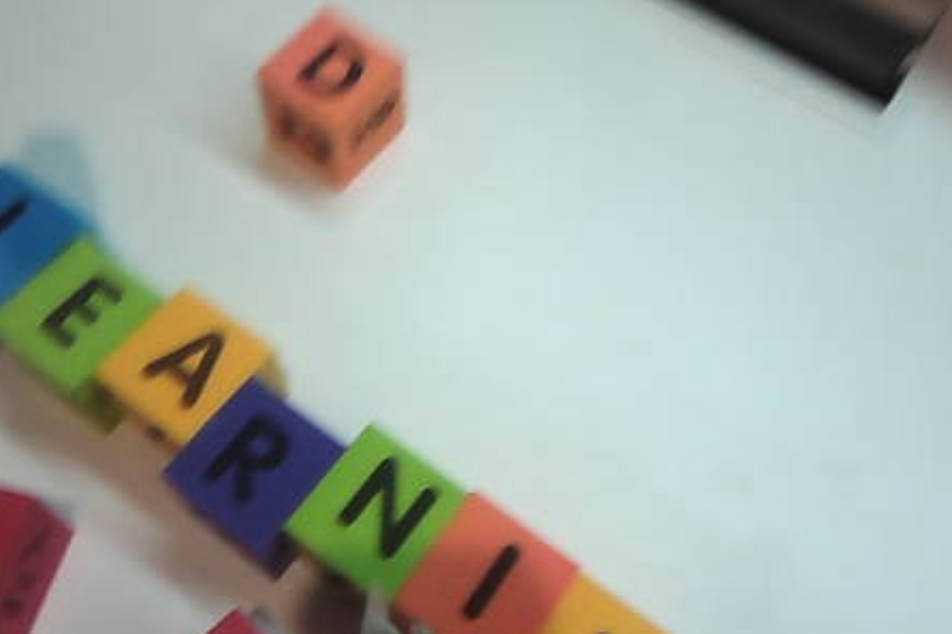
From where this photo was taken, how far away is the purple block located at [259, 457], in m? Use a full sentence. The purple block located at [259, 457] is at a depth of 0.373 m.
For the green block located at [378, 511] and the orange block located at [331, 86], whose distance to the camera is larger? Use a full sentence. Of the green block located at [378, 511] and the orange block located at [331, 86], the one sitting further away is the orange block.
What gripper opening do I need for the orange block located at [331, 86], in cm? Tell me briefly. The orange block located at [331, 86] is roughly 7.6 cm across.
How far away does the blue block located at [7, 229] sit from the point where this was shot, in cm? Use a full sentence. In camera coordinates, the blue block located at [7, 229] has a depth of 41.1 cm.
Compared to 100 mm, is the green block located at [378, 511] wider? No.
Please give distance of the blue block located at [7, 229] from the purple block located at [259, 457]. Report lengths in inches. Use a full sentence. The straight-line distance between the blue block located at [7, 229] and the purple block located at [259, 457] is 5.9 in.
